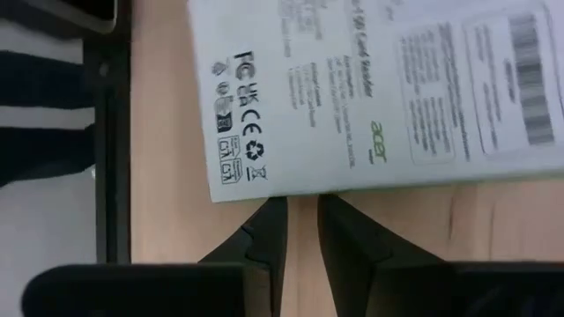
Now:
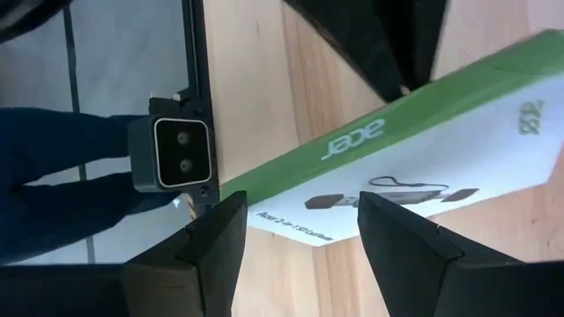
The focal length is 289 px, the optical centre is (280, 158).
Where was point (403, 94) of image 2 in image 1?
moved
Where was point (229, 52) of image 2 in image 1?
out of view
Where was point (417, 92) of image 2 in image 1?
moved
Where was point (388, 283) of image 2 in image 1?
on the gripper
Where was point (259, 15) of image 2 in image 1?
out of view
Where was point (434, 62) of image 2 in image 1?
moved
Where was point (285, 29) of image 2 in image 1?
out of view
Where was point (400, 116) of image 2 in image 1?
moved
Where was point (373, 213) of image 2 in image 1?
on the gripper
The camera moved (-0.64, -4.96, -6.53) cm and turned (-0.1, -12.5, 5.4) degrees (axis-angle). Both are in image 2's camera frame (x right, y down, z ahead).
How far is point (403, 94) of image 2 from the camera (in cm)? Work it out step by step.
In image 1: it moved, so can't triangulate
Depth by eye ≈ 8.1 cm
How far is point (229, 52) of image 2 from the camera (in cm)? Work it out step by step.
In image 1: out of view, so can't triangulate
Depth by eye ≈ 20.1 cm
